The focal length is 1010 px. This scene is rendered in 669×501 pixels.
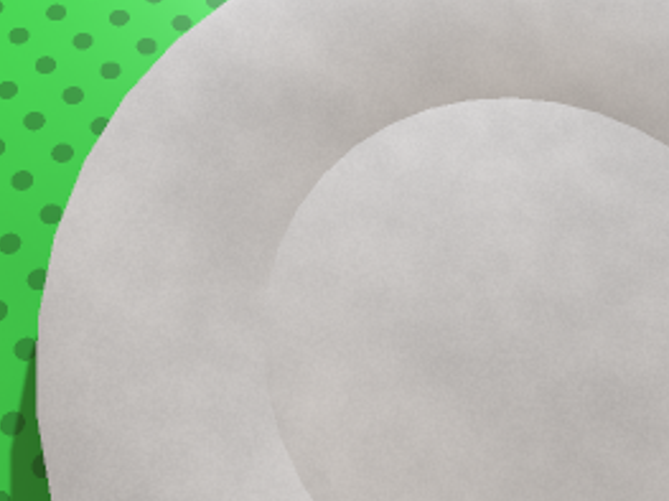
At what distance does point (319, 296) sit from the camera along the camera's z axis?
236mm

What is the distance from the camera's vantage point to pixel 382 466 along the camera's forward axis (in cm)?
22.2

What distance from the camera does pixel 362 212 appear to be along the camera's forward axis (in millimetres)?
245

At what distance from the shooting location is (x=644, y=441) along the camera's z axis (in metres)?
0.230

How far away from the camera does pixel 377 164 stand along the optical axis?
0.250 m

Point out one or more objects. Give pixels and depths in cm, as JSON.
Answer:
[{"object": "plate", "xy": [525, 308], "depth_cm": 24.0}]

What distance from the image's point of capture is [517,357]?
235 millimetres

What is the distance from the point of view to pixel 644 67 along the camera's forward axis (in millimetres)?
263

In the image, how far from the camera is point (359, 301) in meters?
0.236
